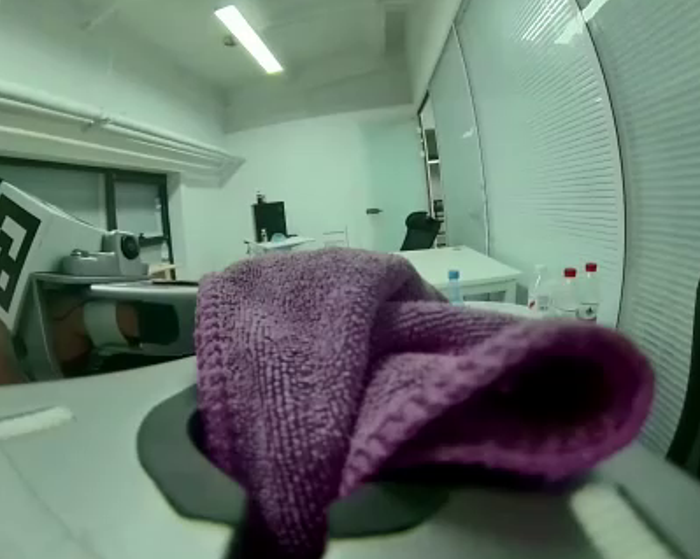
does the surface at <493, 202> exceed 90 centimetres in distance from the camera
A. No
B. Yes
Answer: B. Yes
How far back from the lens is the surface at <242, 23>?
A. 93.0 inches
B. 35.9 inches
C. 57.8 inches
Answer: C. 57.8 inches
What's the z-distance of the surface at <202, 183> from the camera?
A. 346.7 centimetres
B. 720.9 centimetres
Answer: A. 346.7 centimetres
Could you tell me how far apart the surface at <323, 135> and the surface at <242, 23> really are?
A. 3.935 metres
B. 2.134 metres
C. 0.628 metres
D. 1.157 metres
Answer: B. 2.134 metres
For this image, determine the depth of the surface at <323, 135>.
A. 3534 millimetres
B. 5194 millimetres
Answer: A. 3534 millimetres
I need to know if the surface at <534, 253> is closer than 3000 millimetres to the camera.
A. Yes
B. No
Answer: A. Yes
